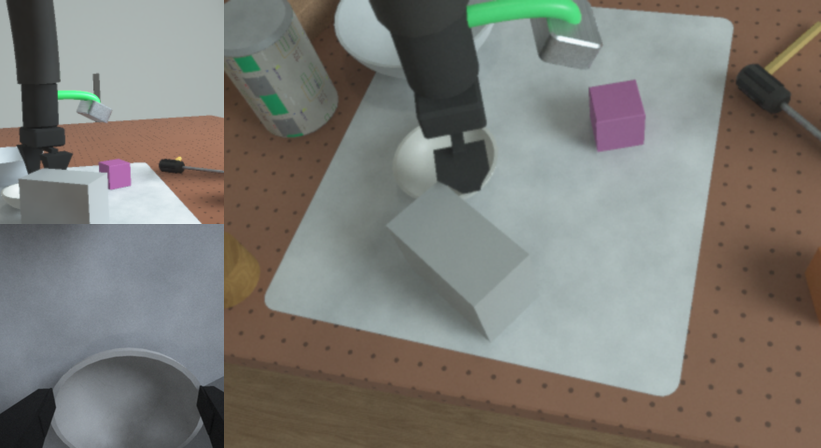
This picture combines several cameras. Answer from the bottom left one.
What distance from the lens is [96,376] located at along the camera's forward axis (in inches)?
5.61

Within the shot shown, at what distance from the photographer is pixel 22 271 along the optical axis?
117 mm

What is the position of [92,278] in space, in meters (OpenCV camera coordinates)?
(-0.010, -0.029, 0.118)

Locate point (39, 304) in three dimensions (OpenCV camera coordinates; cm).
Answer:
(-3.9, -1.7, 12.5)

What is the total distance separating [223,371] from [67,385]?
0.097 m

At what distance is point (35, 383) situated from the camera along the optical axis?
0.151m

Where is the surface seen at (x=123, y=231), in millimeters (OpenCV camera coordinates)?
(5, -49, 107)

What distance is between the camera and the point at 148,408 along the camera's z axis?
0.508 ft

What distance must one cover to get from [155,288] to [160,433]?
96 mm

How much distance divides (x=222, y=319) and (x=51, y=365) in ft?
0.344

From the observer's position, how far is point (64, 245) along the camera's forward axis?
110 millimetres

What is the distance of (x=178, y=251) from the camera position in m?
0.110

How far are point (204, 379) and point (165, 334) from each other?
0.146 feet

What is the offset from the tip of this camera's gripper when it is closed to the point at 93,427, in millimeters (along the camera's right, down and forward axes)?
(-19, 30, 36)

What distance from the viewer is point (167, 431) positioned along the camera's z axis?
0.490ft

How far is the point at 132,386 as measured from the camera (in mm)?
146

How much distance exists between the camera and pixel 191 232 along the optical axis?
0.348 feet

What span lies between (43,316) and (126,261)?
5.4 cm

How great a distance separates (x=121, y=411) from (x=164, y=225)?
0.116 metres
